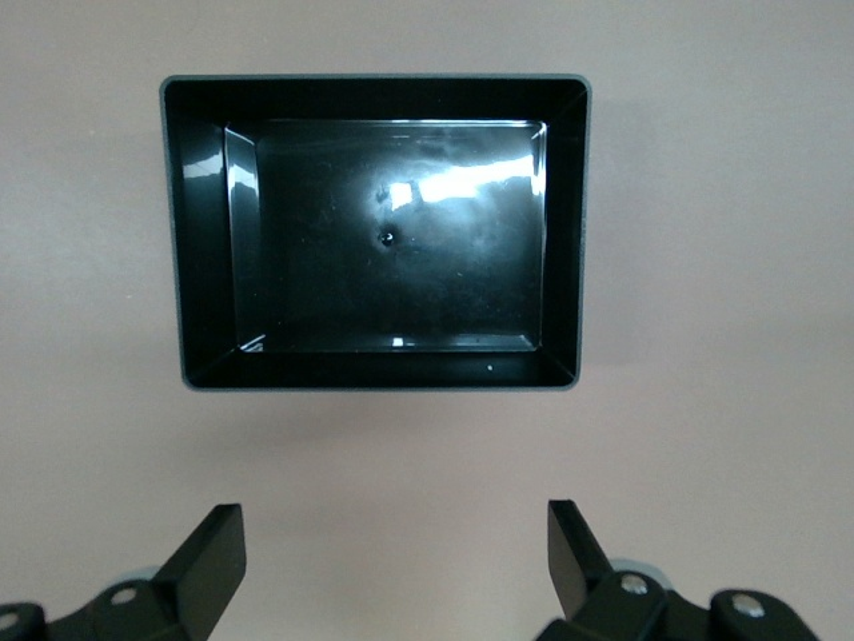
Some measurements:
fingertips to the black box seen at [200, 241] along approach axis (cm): 29.2
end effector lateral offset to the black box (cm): 18.3 to the left
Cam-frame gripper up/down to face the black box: up
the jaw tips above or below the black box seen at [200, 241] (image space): below
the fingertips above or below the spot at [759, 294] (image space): below
